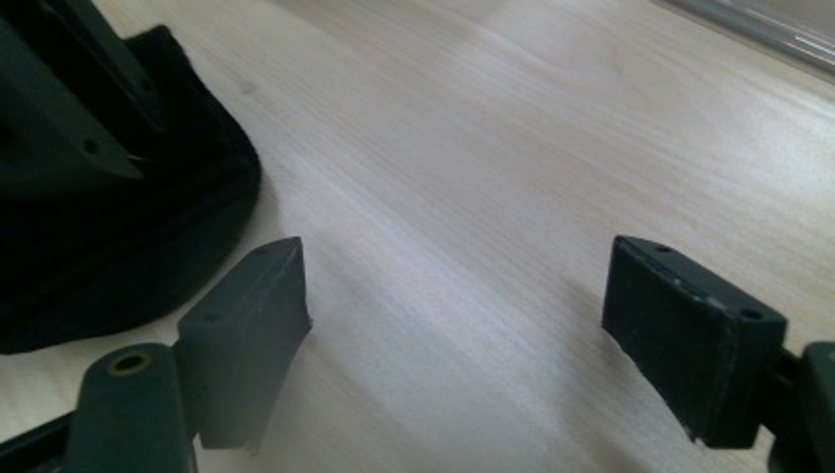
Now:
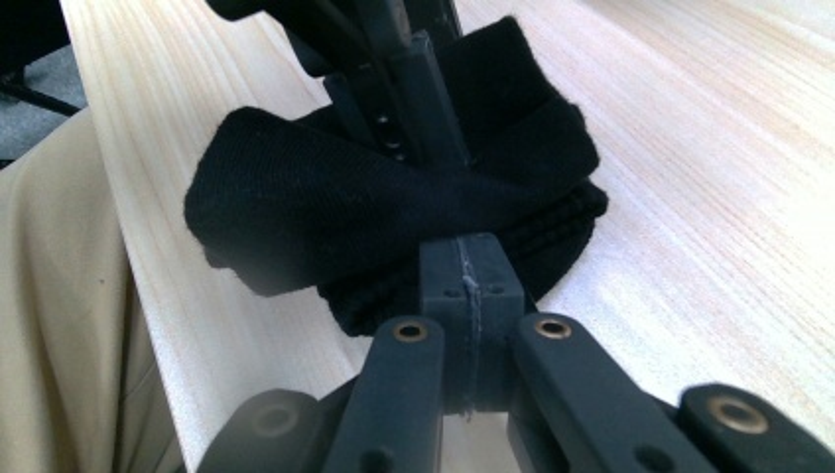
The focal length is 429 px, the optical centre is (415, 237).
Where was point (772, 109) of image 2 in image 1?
[432, 78]
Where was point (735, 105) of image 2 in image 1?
[404, 78]
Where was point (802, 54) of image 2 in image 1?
[453, 33]
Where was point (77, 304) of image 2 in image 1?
out of view
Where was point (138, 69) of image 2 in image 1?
out of view
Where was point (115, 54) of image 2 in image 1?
out of view
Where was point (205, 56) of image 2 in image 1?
out of view
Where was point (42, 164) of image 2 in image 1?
out of view
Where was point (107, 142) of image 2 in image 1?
out of view
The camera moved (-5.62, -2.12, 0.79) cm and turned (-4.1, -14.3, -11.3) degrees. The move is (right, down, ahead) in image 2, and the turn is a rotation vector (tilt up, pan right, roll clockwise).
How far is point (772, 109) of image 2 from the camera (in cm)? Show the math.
In image 1: (432, 78)
Lens distortion: small
Without the rotation = (432, 78) rotated by (4.1, 14.3, 11.3) degrees = (582, 51)
Disparity in x = 582 - 772 = -190 px
Pixels from centre = 582 - 415 = 167 px
Depth = (focal length * move right - pixels from centre * move ahead) / disparity = (429 * (-5.62) - 167 * 0.79) / (-190) = (-2410.98 - 131.93) / (-190) = -2542.91 / (-190) = 13.4 cm
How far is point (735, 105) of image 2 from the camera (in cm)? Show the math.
In image 1: (404, 78)
Lens distortion: small
Without the rotation = (404, 78) rotated by (4.1, 14.3, 11.3) degrees = (551, 48)
Disparity in x = 551 - 735 = -184 px
Pixels from centre = 551 - 415 = 136 px
Depth = (focal length * move right - pixels from centre * move ahead) / disparity = (429 * (-5.62) - 136 * 0.79) / (-184) = (-2410.98 - 107.44) / (-184) = -2518.42 / (-184) = 13.7 cm
